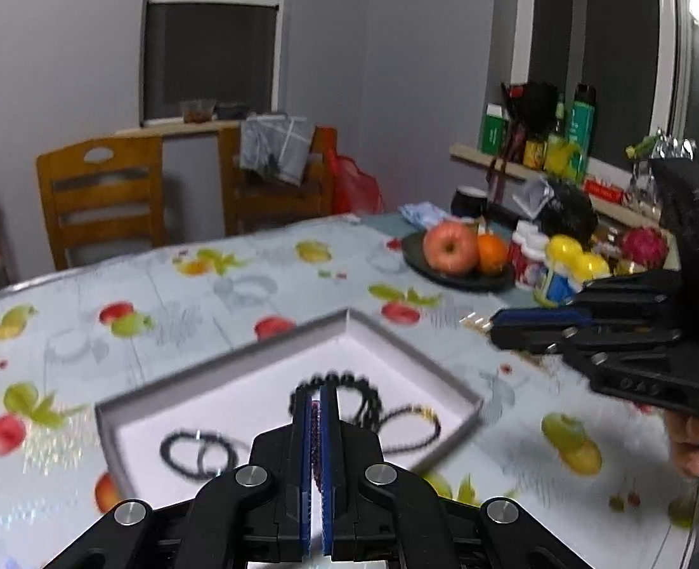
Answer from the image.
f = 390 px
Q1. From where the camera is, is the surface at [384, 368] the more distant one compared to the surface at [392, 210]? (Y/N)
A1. N

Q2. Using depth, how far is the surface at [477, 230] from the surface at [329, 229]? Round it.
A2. 0.29 m

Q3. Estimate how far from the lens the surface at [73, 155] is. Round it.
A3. 0.93 m

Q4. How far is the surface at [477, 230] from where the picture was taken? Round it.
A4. 0.68 m

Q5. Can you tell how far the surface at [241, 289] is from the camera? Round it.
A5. 0.54 m

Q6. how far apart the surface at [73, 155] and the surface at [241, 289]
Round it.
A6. 0.88 m

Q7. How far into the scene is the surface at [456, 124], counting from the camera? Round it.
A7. 1.17 m

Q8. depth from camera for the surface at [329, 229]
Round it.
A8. 0.76 m

